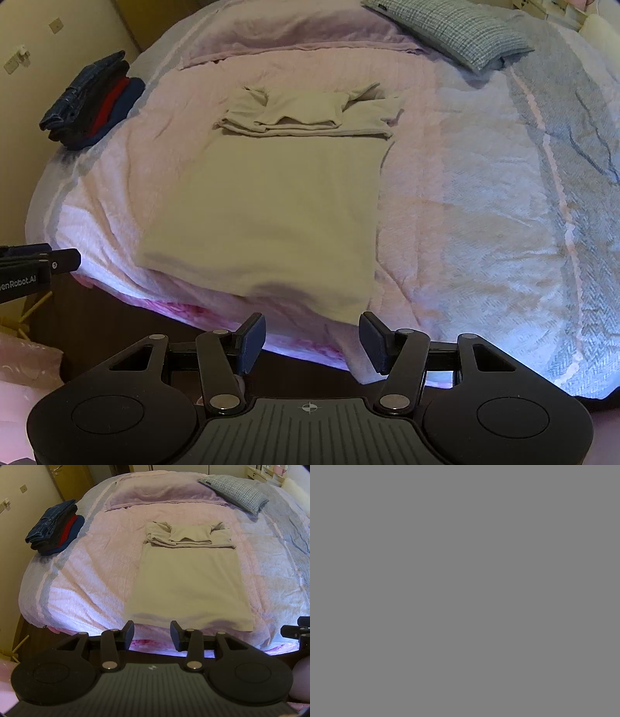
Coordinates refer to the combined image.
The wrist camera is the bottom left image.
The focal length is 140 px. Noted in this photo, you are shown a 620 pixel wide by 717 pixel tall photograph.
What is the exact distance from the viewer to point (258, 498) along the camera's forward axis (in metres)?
0.552

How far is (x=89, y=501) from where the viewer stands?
0.873 m

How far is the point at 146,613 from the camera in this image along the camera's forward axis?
1.283 feet

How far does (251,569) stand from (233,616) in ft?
0.760

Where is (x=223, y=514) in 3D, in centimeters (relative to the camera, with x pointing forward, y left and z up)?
(63.8, -38.9, 40.3)

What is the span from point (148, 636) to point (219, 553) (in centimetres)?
38.6

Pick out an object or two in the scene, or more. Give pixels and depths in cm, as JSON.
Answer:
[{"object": "checked pillow", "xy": [236, 492], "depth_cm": 57.9}, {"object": "beige shirt", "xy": [187, 585], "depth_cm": 42.6}, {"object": "lilac pillow", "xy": [160, 490], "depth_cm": 71.7}]

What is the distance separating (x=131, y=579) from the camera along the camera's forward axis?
1.523 feet

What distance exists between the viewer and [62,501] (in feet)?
4.946

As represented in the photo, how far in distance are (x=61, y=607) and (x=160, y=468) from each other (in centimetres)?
225.9

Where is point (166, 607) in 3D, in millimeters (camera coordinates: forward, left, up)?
(394, -41, -50)

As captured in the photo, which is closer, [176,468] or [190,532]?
[190,532]

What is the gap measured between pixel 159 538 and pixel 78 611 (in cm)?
40.7

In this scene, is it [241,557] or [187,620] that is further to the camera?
[241,557]

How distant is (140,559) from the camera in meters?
0.510

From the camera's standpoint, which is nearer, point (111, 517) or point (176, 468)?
point (111, 517)

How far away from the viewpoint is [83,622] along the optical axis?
425mm

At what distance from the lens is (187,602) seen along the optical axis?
0.396m
